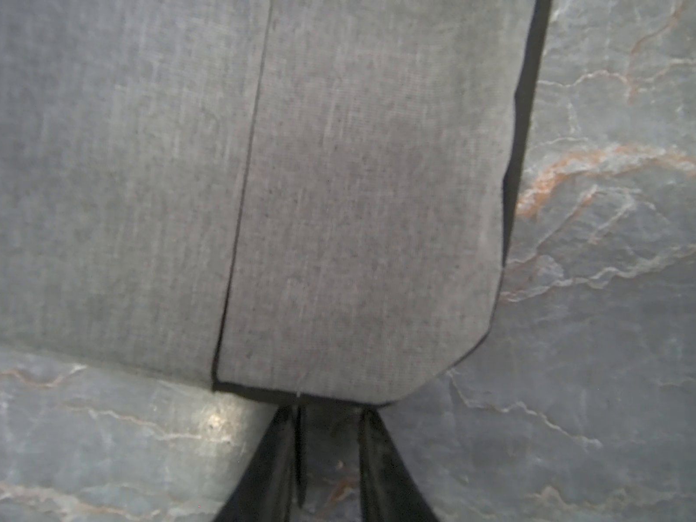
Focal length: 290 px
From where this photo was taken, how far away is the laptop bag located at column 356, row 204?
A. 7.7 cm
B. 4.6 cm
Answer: A
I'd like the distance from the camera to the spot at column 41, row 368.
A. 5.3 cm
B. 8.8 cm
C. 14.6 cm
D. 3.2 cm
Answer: B
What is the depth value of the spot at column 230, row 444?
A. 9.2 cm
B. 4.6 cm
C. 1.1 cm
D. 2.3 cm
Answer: A
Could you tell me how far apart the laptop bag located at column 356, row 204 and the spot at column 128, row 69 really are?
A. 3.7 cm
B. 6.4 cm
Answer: B
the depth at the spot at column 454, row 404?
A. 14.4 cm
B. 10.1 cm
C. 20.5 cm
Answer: B
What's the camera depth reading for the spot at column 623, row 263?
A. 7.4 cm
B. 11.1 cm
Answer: B
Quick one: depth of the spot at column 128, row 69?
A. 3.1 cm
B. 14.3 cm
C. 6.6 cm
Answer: C
